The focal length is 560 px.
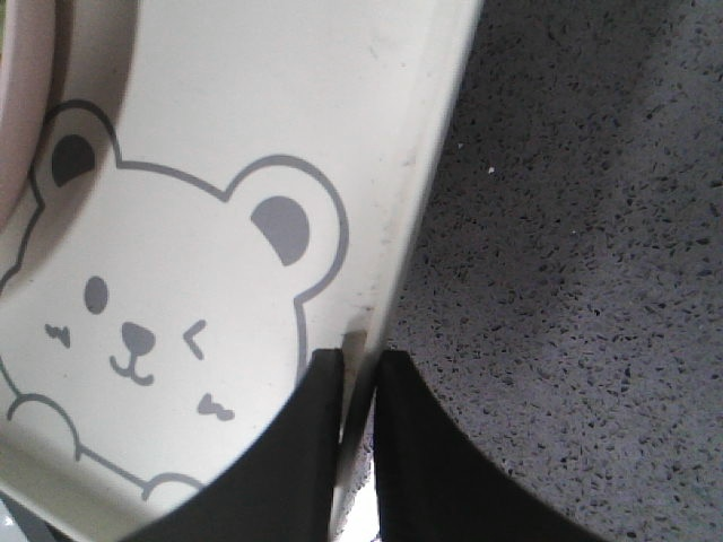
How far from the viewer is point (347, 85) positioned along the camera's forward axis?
4.94 inches

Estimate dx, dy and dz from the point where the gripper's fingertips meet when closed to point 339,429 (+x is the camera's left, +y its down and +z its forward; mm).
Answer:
(4, -2, -30)

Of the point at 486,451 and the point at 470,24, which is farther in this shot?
the point at 486,451

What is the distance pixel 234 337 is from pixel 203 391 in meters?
0.018

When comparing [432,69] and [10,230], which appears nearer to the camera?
[432,69]

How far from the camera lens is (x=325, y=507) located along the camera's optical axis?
6.4 centimetres

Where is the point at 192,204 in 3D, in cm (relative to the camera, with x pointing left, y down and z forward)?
(4.3, -1.3, 14.2)

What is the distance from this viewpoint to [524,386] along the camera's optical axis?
0.681 feet

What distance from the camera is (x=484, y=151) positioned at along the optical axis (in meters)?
0.216

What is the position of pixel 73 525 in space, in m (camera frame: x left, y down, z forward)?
(0.079, 0.074, 0.155)

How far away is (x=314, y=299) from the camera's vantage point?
13.2 centimetres

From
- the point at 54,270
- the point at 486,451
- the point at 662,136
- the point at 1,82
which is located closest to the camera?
the point at 1,82

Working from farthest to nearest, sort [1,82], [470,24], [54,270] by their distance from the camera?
[54,270] > [1,82] > [470,24]

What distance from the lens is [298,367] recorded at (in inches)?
5.33

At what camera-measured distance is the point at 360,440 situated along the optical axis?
4.44 inches

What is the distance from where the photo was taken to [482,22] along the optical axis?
8.58 inches

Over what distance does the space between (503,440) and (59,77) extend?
0.617 ft

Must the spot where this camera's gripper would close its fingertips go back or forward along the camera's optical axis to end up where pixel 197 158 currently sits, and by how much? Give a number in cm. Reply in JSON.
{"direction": "forward", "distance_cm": 2.0}

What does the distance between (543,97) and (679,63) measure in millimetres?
44

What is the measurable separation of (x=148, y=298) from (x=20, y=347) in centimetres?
5.2

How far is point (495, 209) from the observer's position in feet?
0.700

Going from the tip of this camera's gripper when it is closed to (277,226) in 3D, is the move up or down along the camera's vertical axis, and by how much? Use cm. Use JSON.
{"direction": "up", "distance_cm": 3.7}

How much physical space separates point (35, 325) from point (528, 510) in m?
0.154

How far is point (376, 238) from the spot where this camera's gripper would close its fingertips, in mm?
34

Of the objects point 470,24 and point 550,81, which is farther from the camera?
point 550,81

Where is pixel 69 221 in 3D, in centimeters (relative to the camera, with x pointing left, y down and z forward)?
(8.2, -1.0, 15.8)

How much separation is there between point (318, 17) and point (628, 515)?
7.35 inches
